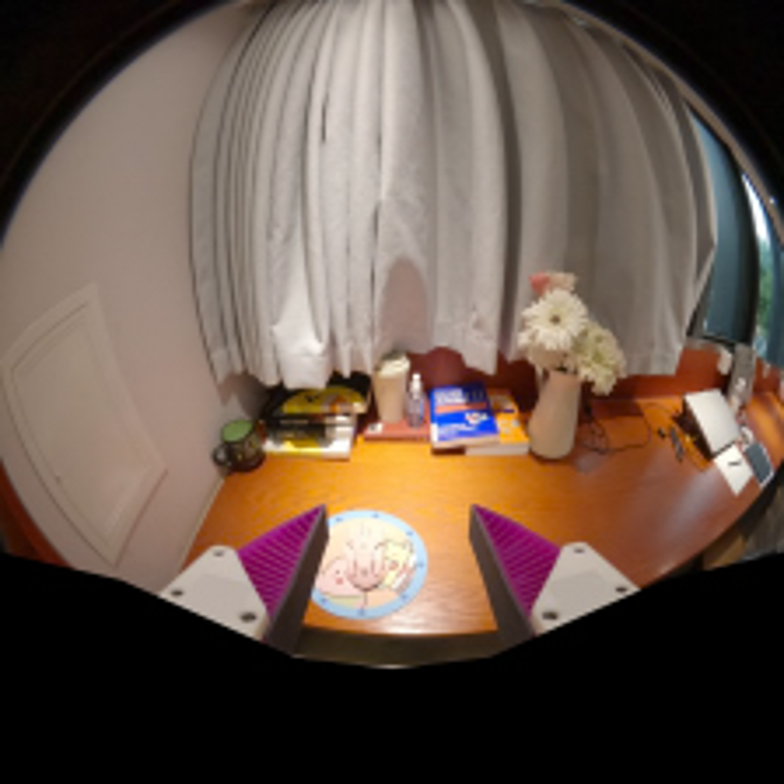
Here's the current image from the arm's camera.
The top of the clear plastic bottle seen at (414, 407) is 14.6 cm above the work surface.
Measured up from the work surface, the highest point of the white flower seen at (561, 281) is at 39.1 cm.
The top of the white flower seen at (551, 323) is 35.8 cm above the work surface.
